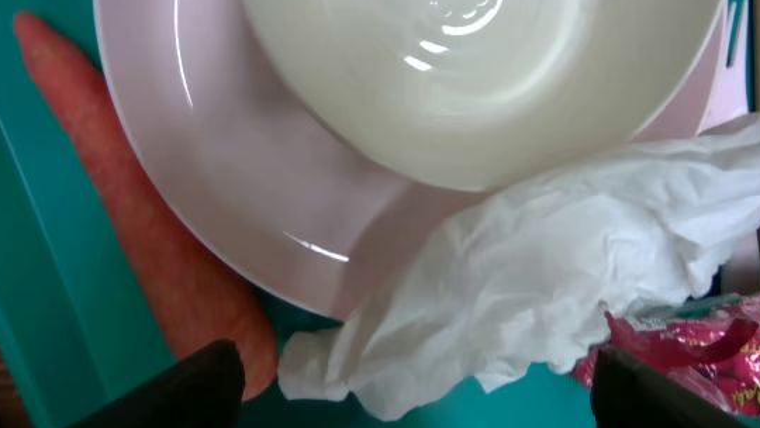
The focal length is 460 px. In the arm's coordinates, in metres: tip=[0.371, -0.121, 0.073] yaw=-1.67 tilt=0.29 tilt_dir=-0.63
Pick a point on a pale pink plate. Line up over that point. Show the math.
Pale pink plate: at (313, 220)
Spot straight below the gripper: (404, 326)
Error right in the image ≈ -0.025 m
Error up in the image ≈ 0.016 m
Image right, in the arm's axes = (cos(yaw), sin(yaw)) = (cos(-1.67), sin(-1.67)) = (-0.099, -0.995)
Image up, in the arm's axes = (-sin(yaw), cos(yaw)) = (0.995, -0.099)
Move = error right * image right + error up * image up = -0.025 * (-0.099, -0.995) + 0.016 * (0.995, -0.099) = (0.018, 0.023) m
New position = tip + move = (0.371, -0.121) + (0.018, 0.023) = (0.389, -0.098) m
Distance to move = sqrt(0.018^2 + 0.023^2) = 0.029 m
Lined up before the move (within 0.02 m)? 0.029 >= 0.02, so no
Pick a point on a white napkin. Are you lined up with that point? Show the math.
White napkin: at (610, 235)
Spot straight below the gripper: (404, 326)
Error right in the image ≈ 0.050 m
Error up in the image ≈ 0.023 m
Image right, in the arm's axes = (cos(yaw), sin(yaw)) = (cos(-1.67), sin(-1.67)) = (-0.099, -0.995)
Image up, in the arm's axes = (-sin(yaw), cos(yaw)) = (0.995, -0.099)
Move = error right * image right + error up * image up = 0.050 * (-0.099, -0.995) + 0.023 * (0.995, -0.099) = (0.018, -0.052) m
New position = tip + move = (0.371, -0.121) + (0.018, -0.052) = (0.389, -0.173) m
Distance to move = sqrt(0.018^2 + (-0.052)^2) = 0.055 m
Lined up (within 0.02 m)? 0.055 >= 0.02, so no
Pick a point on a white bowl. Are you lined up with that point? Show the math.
White bowl: at (484, 61)
Spot straight below the gripper: (404, 326)
Error right in the image ≈ 0.033 m
Error up in the image ≈ 0.069 m
Image right, in the arm's axes = (cos(yaw), sin(yaw)) = (cos(-1.67), sin(-1.67)) = (-0.099, -0.995)
Image up, in the arm's axes = (-sin(yaw), cos(yaw)) = (0.995, -0.099)
Move = error right * image right + error up * image up = 0.033 * (-0.099, -0.995) + 0.069 * (0.995, -0.099) = (0.065, -0.040) m
New position = tip + move = (0.371, -0.121) + (0.065, -0.040) = (0.436, -0.161) m
Distance to move = sqrt(0.065^2 + (-0.040)^2) = 0.076 m
Lined up (within 0.02 m)? 0.076 >= 0.02, so no
